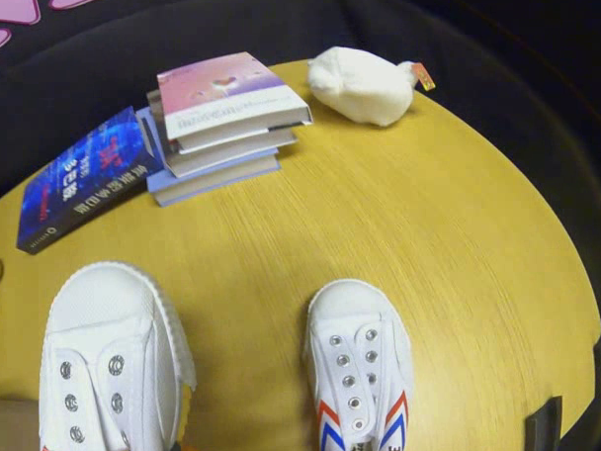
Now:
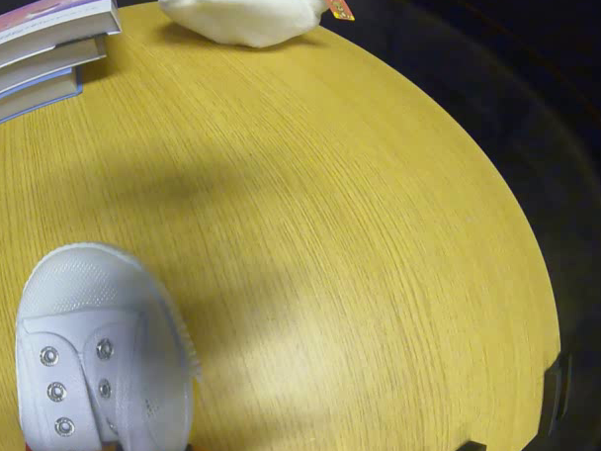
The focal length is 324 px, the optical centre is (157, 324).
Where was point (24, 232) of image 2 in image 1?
[279, 273]
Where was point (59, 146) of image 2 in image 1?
[286, 212]
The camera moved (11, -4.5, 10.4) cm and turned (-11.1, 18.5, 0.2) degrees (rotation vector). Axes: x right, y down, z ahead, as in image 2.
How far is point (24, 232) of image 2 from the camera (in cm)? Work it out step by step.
Match in image 1: (279, 273)
Lens distortion: too large to triangulate
Depth ≈ 19.8 cm
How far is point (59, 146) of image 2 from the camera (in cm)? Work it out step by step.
Match in image 1: (286, 212)
Lens distortion: too large to triangulate
Depth ≈ 20.2 cm
